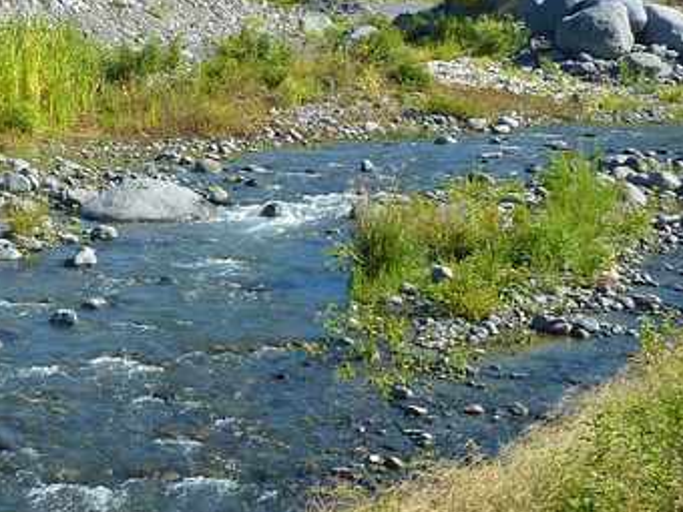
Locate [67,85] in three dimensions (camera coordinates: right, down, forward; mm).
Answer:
(-4243, -2670, 22213)

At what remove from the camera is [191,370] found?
11608 mm

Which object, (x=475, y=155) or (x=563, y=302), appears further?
(x=475, y=155)

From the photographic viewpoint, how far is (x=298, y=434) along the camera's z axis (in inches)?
402

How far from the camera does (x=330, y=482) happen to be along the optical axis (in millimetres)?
9311

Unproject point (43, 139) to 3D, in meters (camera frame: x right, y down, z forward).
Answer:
(-4.37, -1.73, 20.98)

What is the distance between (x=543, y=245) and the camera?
1441cm

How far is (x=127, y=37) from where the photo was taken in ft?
90.4

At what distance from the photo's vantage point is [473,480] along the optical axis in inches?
347

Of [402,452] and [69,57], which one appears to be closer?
[402,452]

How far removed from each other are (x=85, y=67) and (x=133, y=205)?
23.0ft

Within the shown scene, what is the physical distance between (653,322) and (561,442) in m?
3.88

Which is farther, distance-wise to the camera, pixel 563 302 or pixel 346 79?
pixel 346 79

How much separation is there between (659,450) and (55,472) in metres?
3.77

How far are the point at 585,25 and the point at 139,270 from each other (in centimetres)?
1746

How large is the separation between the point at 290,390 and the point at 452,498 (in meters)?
2.85

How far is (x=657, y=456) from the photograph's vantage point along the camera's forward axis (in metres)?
8.09

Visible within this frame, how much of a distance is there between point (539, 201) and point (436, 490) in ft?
29.5

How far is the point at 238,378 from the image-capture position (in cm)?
1145

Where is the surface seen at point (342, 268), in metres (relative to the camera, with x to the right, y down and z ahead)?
(0.00, 0.12, 15.03)

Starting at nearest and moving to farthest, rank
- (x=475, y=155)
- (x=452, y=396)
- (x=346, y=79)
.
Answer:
(x=452, y=396), (x=475, y=155), (x=346, y=79)

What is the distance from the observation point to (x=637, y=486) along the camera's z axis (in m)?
7.96

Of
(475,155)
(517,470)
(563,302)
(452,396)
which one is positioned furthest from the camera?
(475,155)
